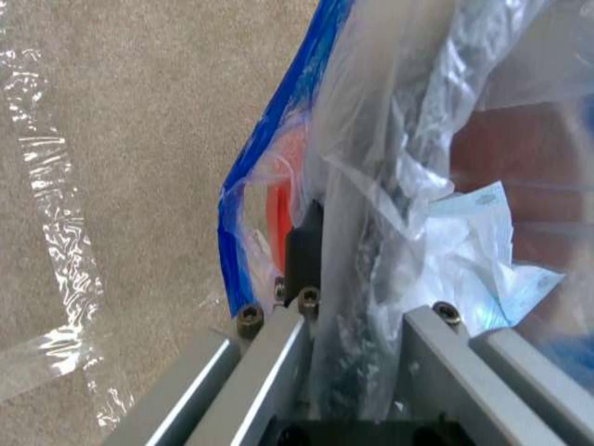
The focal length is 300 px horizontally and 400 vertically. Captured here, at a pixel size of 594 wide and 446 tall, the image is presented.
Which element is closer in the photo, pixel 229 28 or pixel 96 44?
pixel 96 44

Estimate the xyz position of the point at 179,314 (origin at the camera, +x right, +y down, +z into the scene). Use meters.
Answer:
(-0.160, 0.095, 0.410)

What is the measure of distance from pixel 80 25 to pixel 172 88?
11.6cm

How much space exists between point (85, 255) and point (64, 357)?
0.096 m

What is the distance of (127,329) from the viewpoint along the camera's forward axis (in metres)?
0.387

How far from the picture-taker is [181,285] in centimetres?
40.9

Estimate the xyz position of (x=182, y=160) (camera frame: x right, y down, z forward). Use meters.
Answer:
(-0.153, -0.063, 0.405)

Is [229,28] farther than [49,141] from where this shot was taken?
Yes

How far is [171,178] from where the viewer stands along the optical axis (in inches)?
15.77

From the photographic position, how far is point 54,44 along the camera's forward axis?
0.356 meters

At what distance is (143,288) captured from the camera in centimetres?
39.2

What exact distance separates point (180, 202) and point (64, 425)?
0.811 feet

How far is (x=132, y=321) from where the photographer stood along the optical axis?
38.9 cm

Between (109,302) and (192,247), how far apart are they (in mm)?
112

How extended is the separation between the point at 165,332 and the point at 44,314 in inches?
5.39

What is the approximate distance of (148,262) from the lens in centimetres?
39.3

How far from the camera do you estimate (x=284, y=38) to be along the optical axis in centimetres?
45.3

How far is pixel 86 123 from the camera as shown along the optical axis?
0.367 m

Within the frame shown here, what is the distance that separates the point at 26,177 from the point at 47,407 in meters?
0.207

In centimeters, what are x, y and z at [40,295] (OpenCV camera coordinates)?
(-30.5, 6.5, 35.6)
